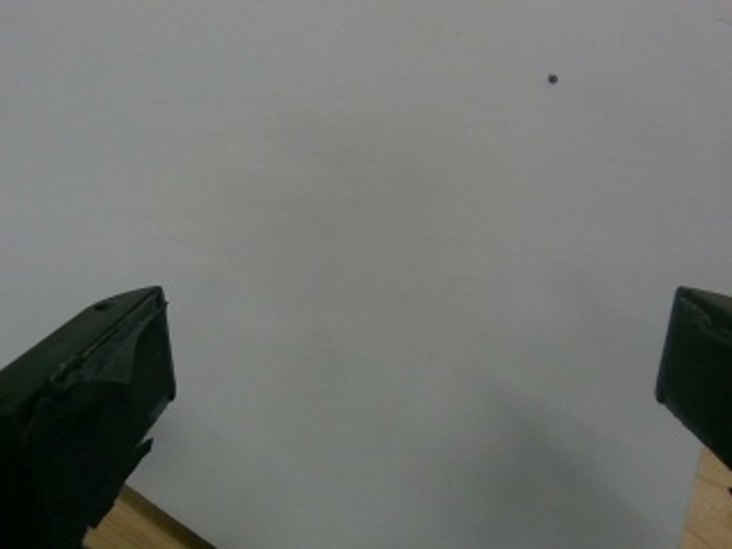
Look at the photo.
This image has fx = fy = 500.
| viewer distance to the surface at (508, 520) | 0.119m |
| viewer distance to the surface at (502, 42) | 0.187m |
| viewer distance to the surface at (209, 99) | 0.167m |
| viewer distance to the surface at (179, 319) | 0.133m |
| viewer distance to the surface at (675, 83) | 0.181m |
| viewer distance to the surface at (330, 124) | 0.165m |
